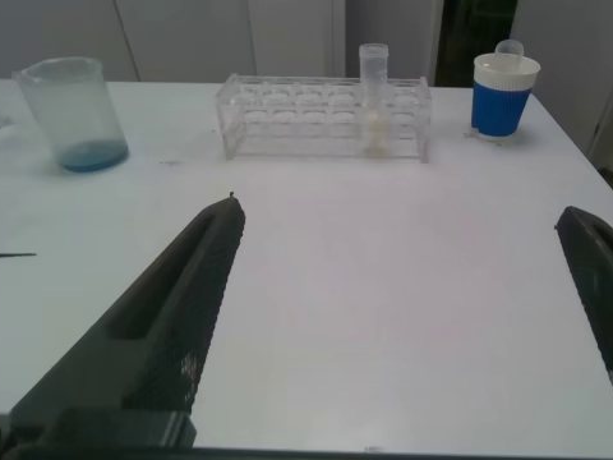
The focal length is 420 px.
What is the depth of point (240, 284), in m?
0.335
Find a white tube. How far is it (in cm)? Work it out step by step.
Location: (374, 95)
Edges: (373, 43), (375, 157)
Apparent size = sqrt((375 - 373)^2 + (157 - 43)^2) = 114 px
True size ≈ 12.4 cm
Distance from the camera = focal length * true size / apparent size = 420 * 12.4 / 114 = 45.7 cm
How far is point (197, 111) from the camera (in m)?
0.589
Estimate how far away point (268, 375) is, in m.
0.274
